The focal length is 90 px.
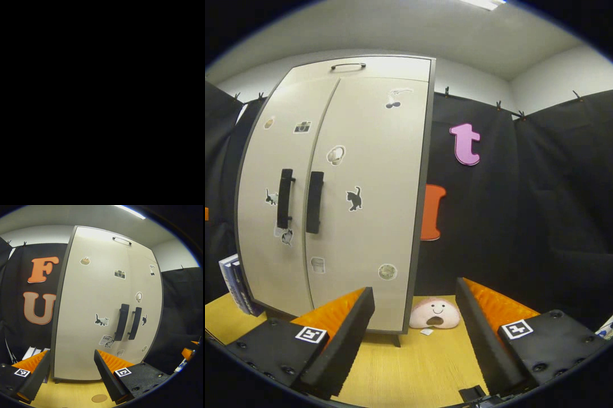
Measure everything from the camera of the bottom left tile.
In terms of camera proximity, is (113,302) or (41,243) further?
(41,243)

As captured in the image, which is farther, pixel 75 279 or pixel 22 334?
pixel 22 334

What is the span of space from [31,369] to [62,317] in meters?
0.245

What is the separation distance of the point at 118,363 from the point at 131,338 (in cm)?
24.1

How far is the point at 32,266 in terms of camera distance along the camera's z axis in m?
0.612

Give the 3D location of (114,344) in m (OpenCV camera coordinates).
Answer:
(0.061, 0.174, 0.339)

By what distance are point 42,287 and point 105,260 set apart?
617 millimetres

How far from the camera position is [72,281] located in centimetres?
29.6

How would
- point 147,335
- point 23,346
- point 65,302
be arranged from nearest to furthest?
point 65,302, point 147,335, point 23,346

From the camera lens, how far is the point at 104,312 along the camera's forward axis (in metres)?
0.328

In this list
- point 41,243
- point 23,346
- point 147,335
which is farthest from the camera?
point 41,243

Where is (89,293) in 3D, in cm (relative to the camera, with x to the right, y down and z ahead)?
(-4.0, -5.2, 31.3)

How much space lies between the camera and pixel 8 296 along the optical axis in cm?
48.8

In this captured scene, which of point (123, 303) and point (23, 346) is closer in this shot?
point (123, 303)

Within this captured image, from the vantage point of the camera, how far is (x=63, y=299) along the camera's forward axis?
0.287 metres

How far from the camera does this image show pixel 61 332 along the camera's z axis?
0.288m

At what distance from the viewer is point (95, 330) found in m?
0.319

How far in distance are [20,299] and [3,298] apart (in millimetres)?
190

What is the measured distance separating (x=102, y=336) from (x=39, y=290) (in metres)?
0.689

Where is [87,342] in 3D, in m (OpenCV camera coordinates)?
(-0.045, 0.152, 0.312)

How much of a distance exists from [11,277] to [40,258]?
0.390 metres

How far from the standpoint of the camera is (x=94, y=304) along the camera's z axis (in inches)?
12.52

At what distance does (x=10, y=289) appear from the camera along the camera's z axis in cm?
49.7
